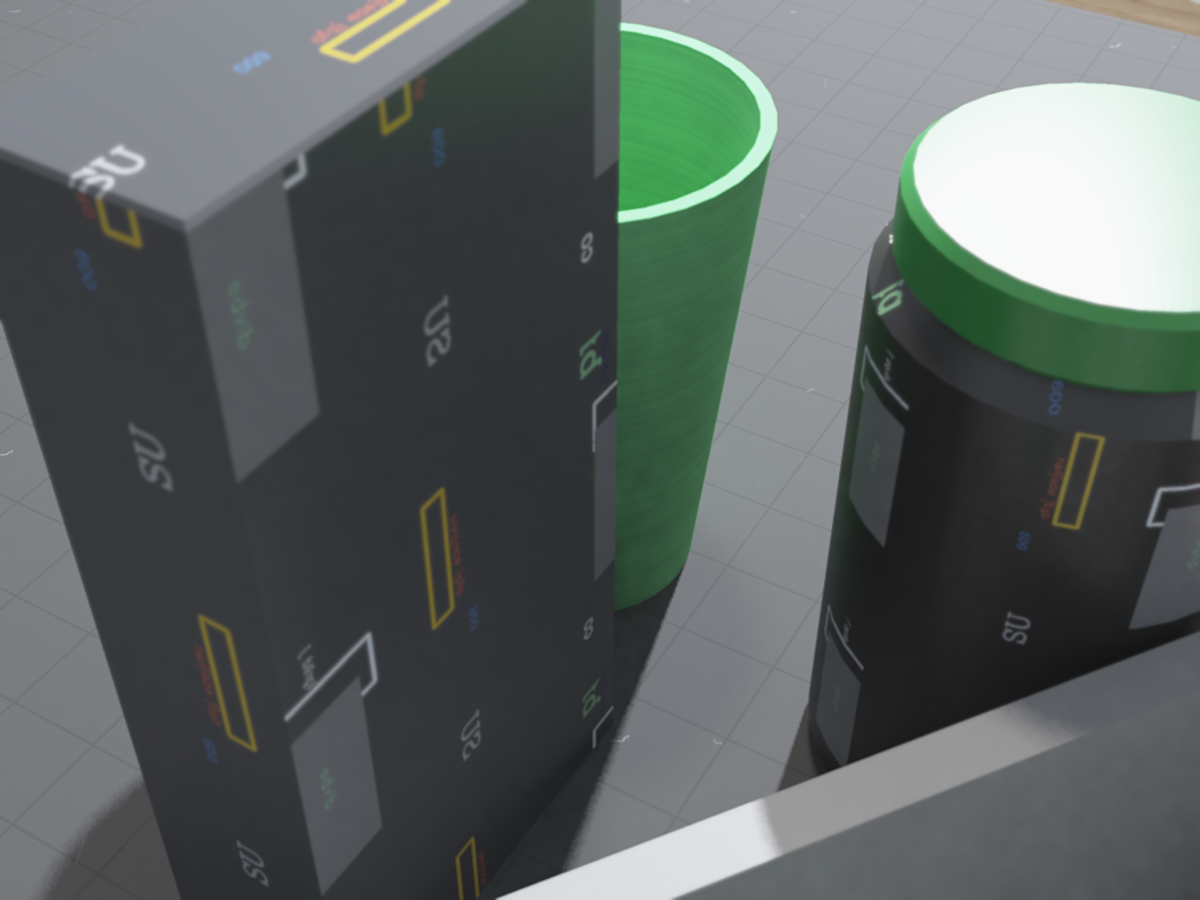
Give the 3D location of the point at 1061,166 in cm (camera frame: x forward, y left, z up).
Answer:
(25.1, -7.3, 4.5)

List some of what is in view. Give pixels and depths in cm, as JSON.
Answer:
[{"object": "jar", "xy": [1018, 417], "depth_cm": 23.6}]

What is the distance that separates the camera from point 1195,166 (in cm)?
25.1

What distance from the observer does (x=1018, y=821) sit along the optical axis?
0.254 m

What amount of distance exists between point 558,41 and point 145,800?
0.621ft

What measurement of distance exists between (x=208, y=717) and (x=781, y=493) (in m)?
0.193

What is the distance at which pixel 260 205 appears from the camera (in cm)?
17.6

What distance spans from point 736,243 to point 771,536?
10.1cm

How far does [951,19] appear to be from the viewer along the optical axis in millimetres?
588

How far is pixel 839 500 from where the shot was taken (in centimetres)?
29.2

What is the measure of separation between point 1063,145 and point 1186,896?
0.488ft

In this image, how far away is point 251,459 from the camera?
0.629 ft

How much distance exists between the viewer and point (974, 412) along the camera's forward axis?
0.241 meters

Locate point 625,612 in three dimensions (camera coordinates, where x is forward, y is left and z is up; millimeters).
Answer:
(365, -6, -38)

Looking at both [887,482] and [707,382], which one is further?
[707,382]

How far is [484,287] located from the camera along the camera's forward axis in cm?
22.5

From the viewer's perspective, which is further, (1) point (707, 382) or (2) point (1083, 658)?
(1) point (707, 382)

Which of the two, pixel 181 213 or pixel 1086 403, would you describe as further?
pixel 1086 403
